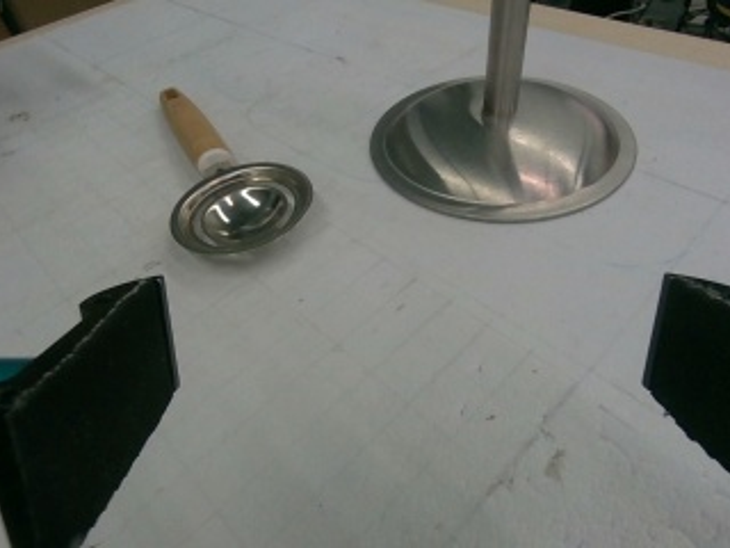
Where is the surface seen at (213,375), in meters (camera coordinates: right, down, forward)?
(-0.061, 0.041, 0.197)

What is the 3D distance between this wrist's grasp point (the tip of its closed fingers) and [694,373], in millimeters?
57

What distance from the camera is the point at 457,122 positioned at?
0.964 ft

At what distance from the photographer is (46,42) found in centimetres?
48.6

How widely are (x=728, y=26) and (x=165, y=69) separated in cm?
97.5

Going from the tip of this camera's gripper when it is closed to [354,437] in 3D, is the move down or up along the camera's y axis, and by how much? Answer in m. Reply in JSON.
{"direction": "down", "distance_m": 0.051}

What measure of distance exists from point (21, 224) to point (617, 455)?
1.039 ft

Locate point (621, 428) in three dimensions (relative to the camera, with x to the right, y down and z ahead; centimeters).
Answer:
(8.6, 5.2, 16.7)

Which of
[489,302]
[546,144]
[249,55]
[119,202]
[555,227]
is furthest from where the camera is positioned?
[249,55]

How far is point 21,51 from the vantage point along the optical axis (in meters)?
0.472

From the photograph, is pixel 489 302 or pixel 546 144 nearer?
pixel 489 302

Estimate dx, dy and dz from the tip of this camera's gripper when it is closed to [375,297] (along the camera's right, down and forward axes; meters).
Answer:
(-0.002, 0.004, 0.103)

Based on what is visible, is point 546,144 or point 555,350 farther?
point 546,144

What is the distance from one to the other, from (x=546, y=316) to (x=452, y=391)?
5.2 cm

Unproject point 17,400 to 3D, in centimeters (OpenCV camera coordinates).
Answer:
(-4.1, 1.5, 5.7)

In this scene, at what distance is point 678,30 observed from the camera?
1427 mm

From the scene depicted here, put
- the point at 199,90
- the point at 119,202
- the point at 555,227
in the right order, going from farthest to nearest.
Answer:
the point at 199,90, the point at 119,202, the point at 555,227

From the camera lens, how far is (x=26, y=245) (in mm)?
267

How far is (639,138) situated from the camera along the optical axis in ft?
0.904

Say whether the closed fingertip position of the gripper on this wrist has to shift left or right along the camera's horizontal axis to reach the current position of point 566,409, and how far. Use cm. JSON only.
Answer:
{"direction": "right", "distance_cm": 6.3}

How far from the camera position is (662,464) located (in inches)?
6.19

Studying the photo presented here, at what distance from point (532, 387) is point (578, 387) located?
0.016 meters

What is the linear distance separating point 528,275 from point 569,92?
0.489ft

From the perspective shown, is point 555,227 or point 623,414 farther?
point 555,227

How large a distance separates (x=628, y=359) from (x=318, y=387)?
0.115 meters

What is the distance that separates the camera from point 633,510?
0.490 ft

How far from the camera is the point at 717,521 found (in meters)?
0.145
